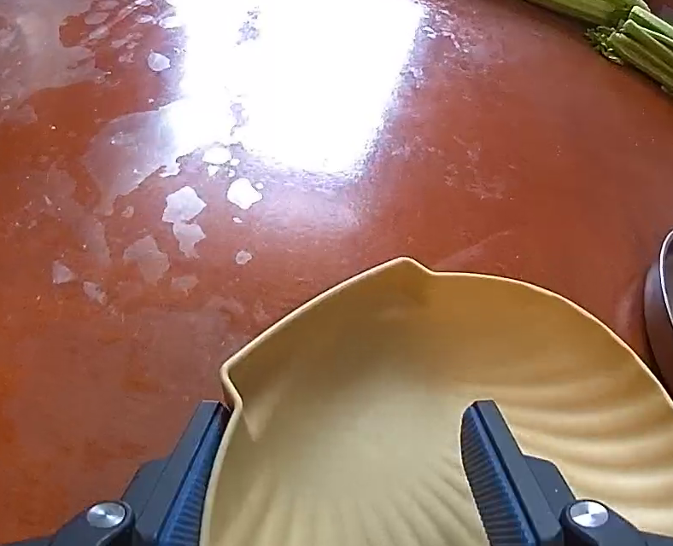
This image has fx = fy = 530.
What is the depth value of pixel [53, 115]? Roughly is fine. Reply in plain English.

It's about 0.20 m away.

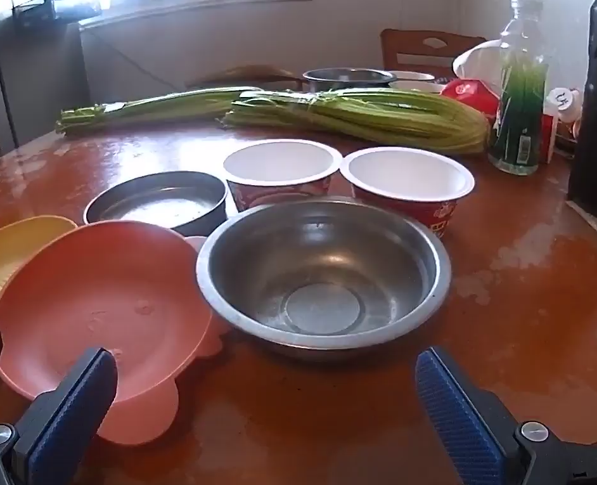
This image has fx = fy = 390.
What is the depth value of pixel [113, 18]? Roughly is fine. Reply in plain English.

It's about 1.23 m away.

